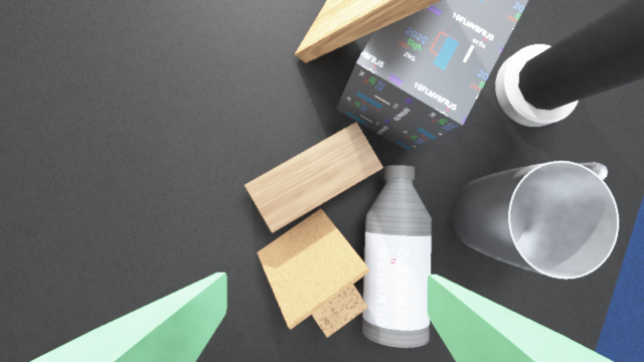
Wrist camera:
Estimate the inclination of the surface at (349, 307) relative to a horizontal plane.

0 degrees

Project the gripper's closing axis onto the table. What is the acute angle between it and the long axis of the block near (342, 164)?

31 degrees

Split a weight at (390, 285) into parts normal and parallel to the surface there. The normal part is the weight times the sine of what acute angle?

64 degrees

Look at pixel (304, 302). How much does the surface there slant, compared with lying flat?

52 degrees

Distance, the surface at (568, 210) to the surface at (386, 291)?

191mm

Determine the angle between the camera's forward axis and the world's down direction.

6 degrees

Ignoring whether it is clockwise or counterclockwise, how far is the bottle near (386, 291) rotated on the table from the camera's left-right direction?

88 degrees

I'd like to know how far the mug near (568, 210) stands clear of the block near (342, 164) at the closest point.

93mm

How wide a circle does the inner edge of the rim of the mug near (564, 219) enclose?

92mm

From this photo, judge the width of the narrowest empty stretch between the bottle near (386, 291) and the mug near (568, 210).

36mm

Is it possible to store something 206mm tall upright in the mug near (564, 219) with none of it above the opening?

No

